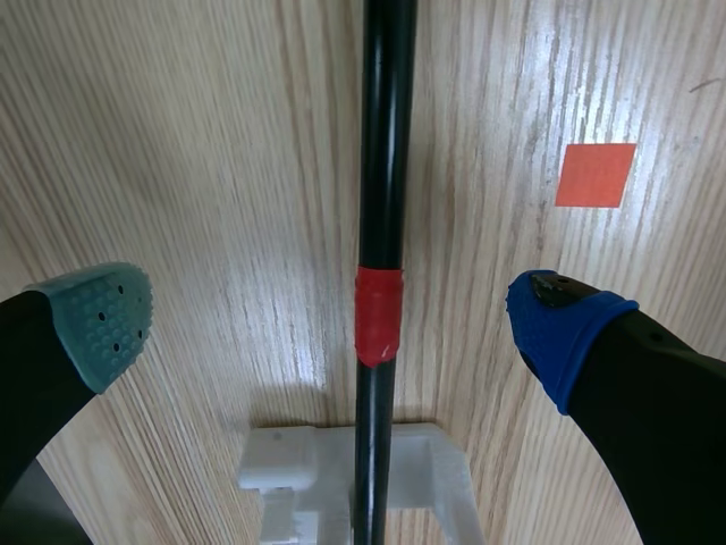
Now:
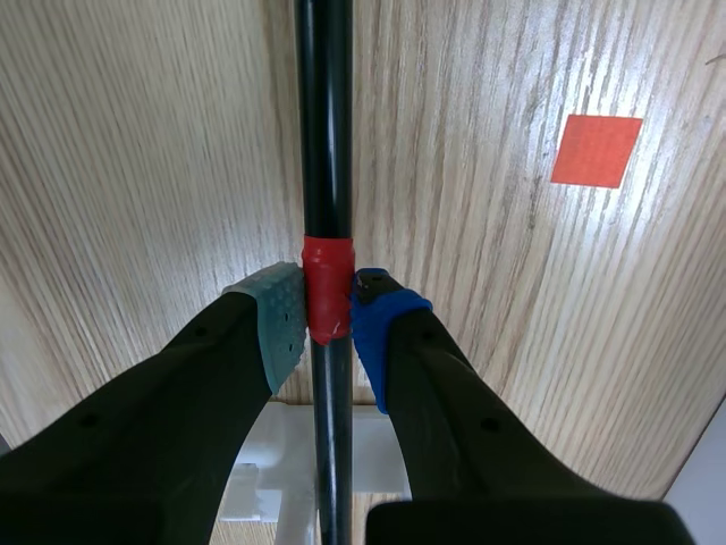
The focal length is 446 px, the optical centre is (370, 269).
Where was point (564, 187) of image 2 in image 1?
[568, 210]
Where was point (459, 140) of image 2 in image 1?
[468, 173]
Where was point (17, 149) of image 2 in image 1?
[64, 207]
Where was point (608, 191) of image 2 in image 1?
[609, 210]
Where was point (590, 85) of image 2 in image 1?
[585, 117]
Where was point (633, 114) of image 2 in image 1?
[627, 139]
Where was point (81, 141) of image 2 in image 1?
[121, 196]
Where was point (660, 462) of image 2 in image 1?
hidden
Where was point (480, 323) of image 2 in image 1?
[497, 339]
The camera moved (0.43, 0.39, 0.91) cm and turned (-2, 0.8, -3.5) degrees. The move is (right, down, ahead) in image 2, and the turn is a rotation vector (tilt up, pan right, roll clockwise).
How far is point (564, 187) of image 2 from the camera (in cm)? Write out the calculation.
Match in image 1: (568, 210)
Lens distortion: small
Corrected for the turn = (568, 210) rotated by (2, -0.8, 3.5) degrees = (565, 207)
Shift in y = 207 - 187 = 20 px
Pixels from centre = 207 - 269 = -62 px
Depth = (focal length * move down - pixels from centre * move ahead) / shift = (446 * 0.39 - (-62) * 0.91) / 20 = (173.94 - (-56.42)) / 20 = 230.36 / 20 = 11.5 cm
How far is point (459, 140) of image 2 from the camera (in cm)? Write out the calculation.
Match in image 1: (468, 173)
Lens distortion: small
Corrected for the turn = (468, 173) rotated by (2, -0.8, 3.5) degrees = (468, 163)
Shift in y = 163 - 140 = 23 px
Pixels from centre = 163 - 269 = -106 px
Depth = (focal length * move down - pixels from centre * move ahead) / shift = (446 * 0.39 - (-106) * 0.91) / 23 = (173.94 - (-96.46)) / 23 = 270.4 / 23 = 11.8 cm
